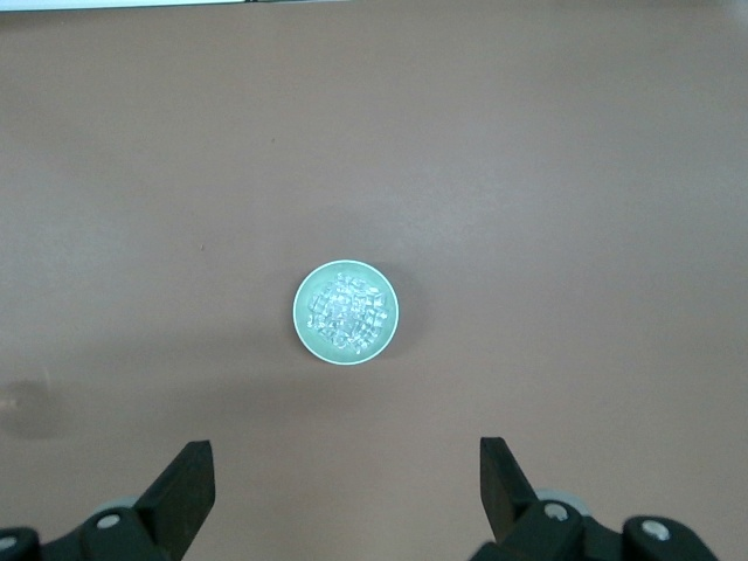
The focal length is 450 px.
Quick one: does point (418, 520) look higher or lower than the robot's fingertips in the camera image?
lower
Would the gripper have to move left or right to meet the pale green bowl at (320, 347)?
left
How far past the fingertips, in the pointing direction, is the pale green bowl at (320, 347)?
0.43 m
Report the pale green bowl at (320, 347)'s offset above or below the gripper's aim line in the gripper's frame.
down 0.08 m
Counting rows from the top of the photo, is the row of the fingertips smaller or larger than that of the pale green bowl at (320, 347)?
larger
